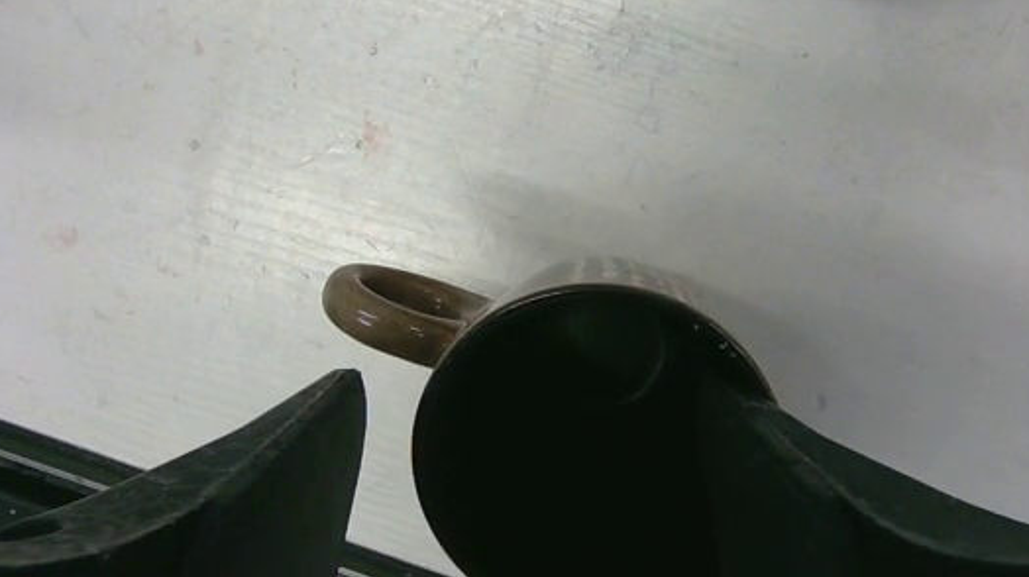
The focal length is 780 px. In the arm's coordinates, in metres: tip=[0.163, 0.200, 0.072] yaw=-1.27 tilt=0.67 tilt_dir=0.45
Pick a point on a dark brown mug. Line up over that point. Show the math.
Dark brown mug: at (580, 452)
Where the gripper would land: (562, 312)
Error right in the picture ≈ 0.007 m
Error up in the picture ≈ -0.029 m
Picture right, in the arm's axes = (cos(yaw), sin(yaw)) = (cos(-1.27), sin(-1.27)) = (0.296, -0.955)
Picture up, in the arm's axes = (-sin(yaw), cos(yaw)) = (0.955, 0.296)
Move = error right × picture right + error up × picture up = 0.007 × (0.296, -0.955) + (-0.029) × (0.955, 0.296) = (-0.026, -0.015) m
New position = tip + move = (0.163, 0.200) + (-0.026, -0.015) = (0.137, 0.185) m
Distance to move = √((-0.026)² + (-0.015)²) = 0.030 m
Lined up already (within 0.02 m)? 0.030 ≥ 0.02, so no
